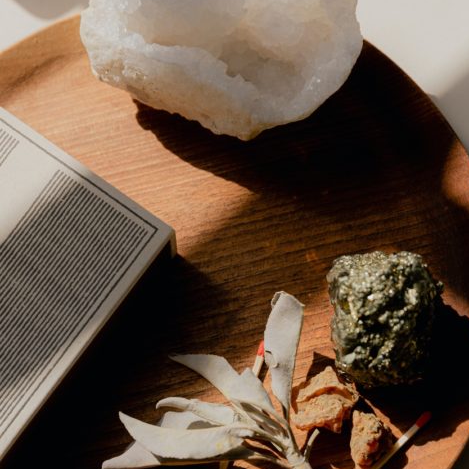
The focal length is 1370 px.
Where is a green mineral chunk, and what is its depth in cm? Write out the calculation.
Position in the image: (382, 316)
Opposite edges: (380, 251), (384, 384)
Span in the image = sqrt((384 - 380)^2 + (384 - 251)^2) = 133 px
Actual span ≈ 4.8 cm
Distance = focal length * actual span / span in the image = 1370 * 4.8 / 133 = 49.4 cm
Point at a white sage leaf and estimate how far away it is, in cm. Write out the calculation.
Position in the image: (187, 440)
Opposite edges: (127, 431), (247, 449)
Span in the image = sqrt((247 - 127)^2 + (449 - 431)^2) = 121 px
Actual span ≈ 4.4 cm
Distance = focal length * actual span / span in the image = 1370 * 4.4 / 121 = 49.8 cm
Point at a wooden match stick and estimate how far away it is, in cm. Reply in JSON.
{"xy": [382, 460], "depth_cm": 50.9}
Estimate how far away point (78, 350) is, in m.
0.509
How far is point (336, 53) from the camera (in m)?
0.540
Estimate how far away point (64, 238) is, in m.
0.522
